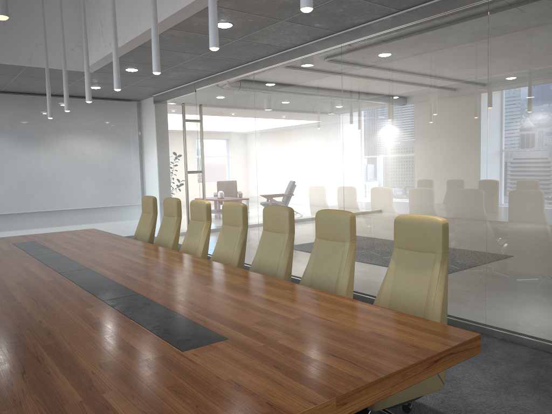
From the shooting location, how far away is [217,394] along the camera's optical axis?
1879 millimetres

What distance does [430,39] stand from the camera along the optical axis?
17.0 feet

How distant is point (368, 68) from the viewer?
5.90 metres

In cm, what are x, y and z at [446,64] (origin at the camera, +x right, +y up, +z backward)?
(180, 151, -506)

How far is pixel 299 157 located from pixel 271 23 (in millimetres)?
2006

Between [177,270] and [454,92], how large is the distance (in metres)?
3.35

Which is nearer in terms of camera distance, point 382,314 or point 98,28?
point 382,314

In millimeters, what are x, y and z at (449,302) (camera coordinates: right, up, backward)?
(1902, -1047, -5231)

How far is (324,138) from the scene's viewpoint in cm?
661

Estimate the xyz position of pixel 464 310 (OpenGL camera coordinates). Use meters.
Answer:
(2.01, -1.10, -5.10)

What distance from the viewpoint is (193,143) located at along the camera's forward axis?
380 inches

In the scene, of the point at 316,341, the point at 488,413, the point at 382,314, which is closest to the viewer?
the point at 316,341

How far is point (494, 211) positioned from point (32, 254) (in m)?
4.90

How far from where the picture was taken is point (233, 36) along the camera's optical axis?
6.25m

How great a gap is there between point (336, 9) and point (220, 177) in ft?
14.2

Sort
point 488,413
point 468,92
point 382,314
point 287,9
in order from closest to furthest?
point 382,314, point 488,413, point 468,92, point 287,9

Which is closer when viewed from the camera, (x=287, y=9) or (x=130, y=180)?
(x=287, y=9)

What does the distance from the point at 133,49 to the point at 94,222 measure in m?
5.65

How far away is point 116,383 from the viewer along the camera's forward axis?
2004 millimetres

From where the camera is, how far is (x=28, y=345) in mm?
2469

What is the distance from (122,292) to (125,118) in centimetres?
871

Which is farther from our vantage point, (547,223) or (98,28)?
(98,28)

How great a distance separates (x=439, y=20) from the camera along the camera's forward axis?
5.09 metres
